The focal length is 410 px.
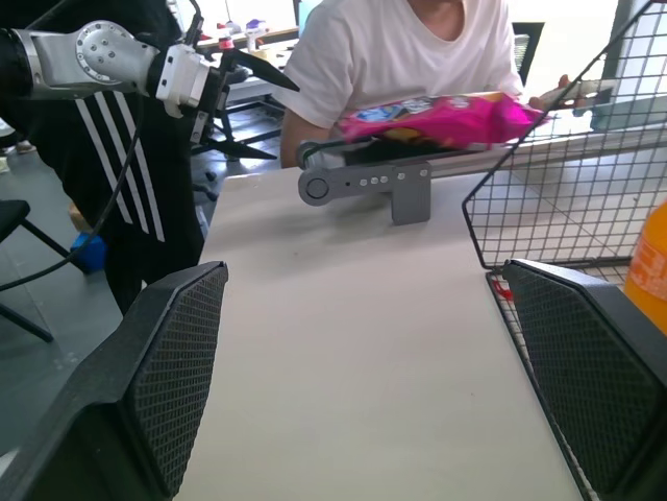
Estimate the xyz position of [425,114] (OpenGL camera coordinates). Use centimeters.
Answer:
(9.5, 13.5, -40.6)

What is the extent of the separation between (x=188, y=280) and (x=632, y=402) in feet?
0.252

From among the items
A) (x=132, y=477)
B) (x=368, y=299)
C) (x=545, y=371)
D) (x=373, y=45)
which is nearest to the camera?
(x=132, y=477)

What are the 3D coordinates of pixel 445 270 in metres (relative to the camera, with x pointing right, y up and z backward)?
(0.104, -0.019, -0.369)

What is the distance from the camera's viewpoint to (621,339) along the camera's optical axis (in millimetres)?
63

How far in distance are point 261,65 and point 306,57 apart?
350 mm

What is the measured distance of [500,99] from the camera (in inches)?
16.18

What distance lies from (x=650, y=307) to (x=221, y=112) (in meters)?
0.414

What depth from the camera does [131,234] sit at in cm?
79.7

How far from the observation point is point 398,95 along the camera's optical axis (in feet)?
2.611

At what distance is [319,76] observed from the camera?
0.751m

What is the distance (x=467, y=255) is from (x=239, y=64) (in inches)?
11.91

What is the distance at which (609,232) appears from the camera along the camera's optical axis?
38.9 cm

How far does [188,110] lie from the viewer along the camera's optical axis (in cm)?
40.7

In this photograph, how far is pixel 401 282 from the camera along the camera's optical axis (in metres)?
0.362

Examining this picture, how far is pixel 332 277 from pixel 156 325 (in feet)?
1.037

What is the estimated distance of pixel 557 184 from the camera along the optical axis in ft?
1.600

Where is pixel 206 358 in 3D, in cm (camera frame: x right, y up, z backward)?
(-2.5, -2.2, -8.3)

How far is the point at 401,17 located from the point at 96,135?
566mm

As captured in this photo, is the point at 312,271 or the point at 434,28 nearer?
the point at 312,271

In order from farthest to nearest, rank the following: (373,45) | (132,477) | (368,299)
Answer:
(373,45)
(368,299)
(132,477)

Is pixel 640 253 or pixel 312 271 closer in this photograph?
pixel 640 253

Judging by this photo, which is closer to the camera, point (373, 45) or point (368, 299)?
point (368, 299)
